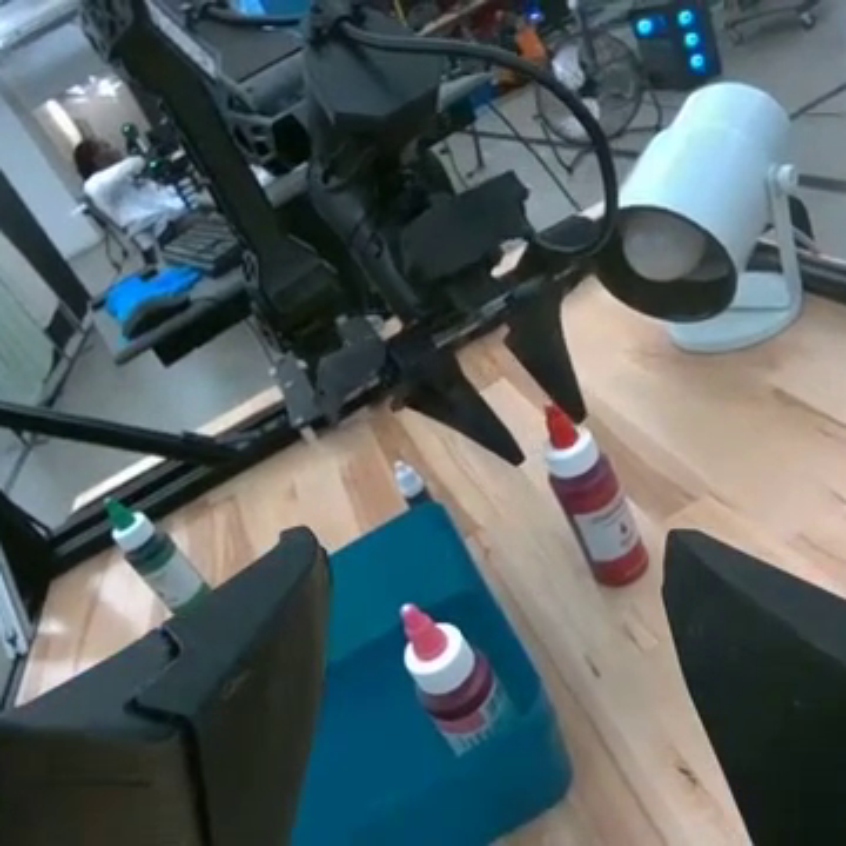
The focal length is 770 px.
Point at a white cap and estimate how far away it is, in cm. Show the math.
Pixel: (440, 673)
Edge pixels: (413, 680), (465, 644)
Size in the image = √((465 − 413)² + (680 − 644)²) = 63 px
True size ≈ 2.7 cm
Distance from the camera = focal length × true size / size in the image = 770 × 2.7 / 63 = 33.0 cm
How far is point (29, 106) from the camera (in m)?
4.425
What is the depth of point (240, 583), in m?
0.086
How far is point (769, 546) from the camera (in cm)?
41.8
